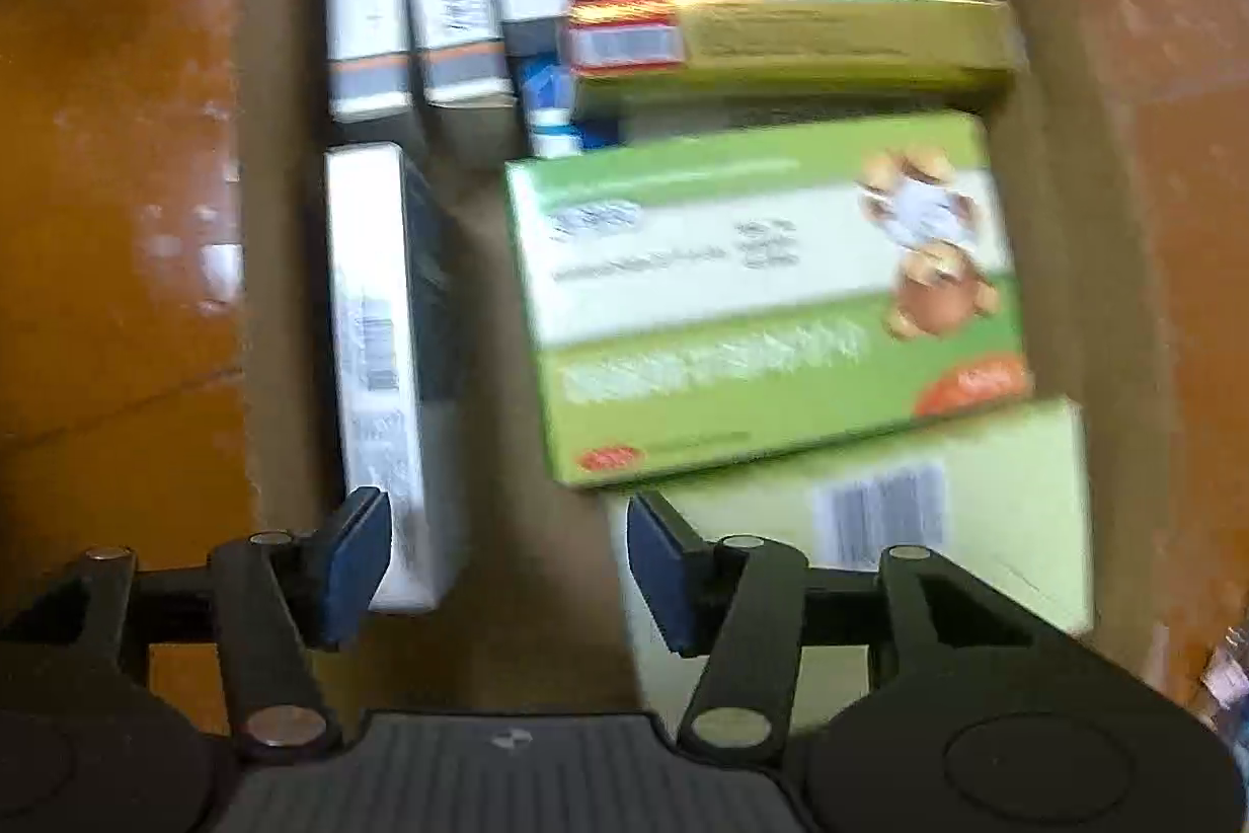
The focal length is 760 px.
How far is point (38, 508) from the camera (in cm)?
26.9
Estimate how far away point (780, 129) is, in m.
0.209
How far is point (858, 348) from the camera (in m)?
0.205
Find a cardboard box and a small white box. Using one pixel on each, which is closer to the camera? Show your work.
Cardboard box: at (776, 289), depth ≈ 20.7 cm
Small white box: at (387, 229), depth ≈ 18.0 cm
Comparison: 18.0 < 20.7
Closer: small white box
